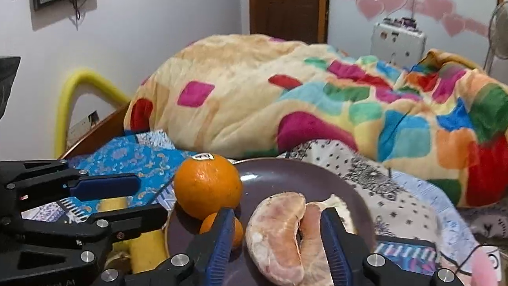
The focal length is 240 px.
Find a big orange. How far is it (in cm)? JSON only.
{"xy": [207, 183], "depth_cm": 20.7}
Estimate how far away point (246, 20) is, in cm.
248.3
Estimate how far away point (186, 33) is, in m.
1.693
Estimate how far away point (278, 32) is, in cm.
245.4
